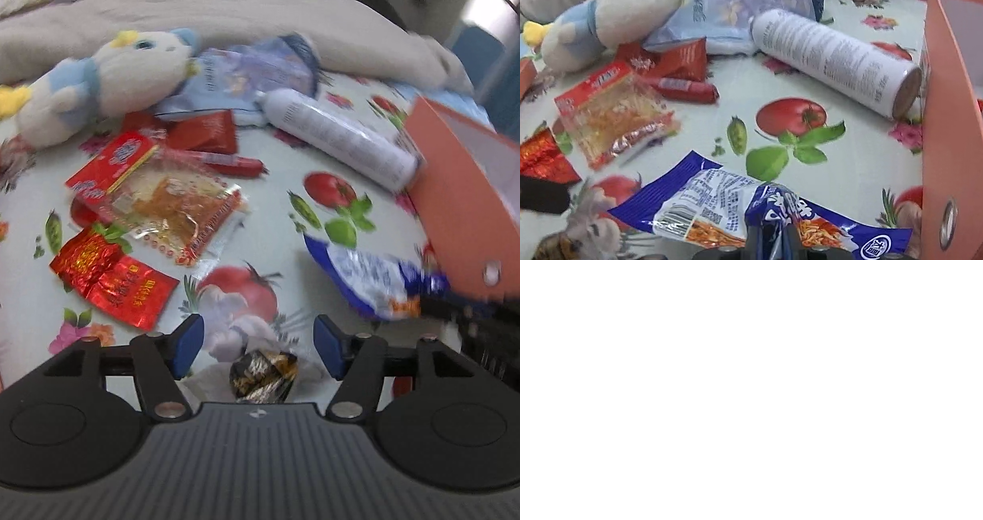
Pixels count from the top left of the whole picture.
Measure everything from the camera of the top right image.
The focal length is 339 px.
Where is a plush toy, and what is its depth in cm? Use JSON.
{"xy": [619, 13], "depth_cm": 37.0}
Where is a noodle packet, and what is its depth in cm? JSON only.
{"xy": [719, 208], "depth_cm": 17.2}
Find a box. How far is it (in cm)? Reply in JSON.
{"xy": [964, 154], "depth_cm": 13.6}
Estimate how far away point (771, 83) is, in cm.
37.3
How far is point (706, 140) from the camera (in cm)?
30.8
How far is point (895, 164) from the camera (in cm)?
26.7
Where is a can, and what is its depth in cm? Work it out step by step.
Position in the image: (832, 62)
Edge pixels: (822, 82), (846, 34)
Size in pixels = sqrt((846 - 822)**2 + (82 - 34)**2) = 54 px
Physical size ~ 5.4 cm
Depth = focal length * physical size / size in pixels = 339 * 5.4 / 54 = 33.9 cm
